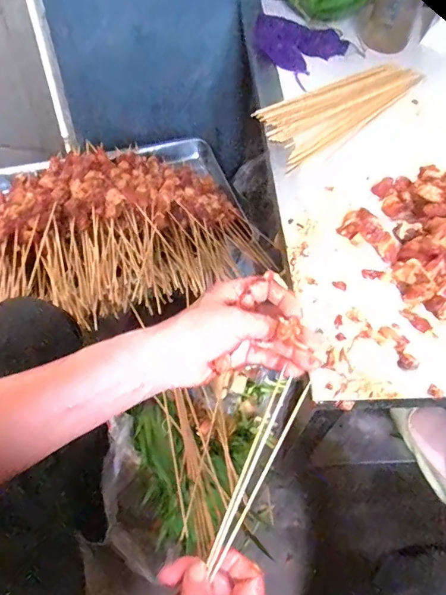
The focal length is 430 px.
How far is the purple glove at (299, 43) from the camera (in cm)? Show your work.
Edges: (254, 34), (344, 55)
Physical size: about 15.2 cm
Apparent size = sqrt((344 - 254)^2 + (55 - 34)^2) = 92 px
Depth = focal length * physical size / apparent size = 430 * 15.2 / 92 = 71.0 cm
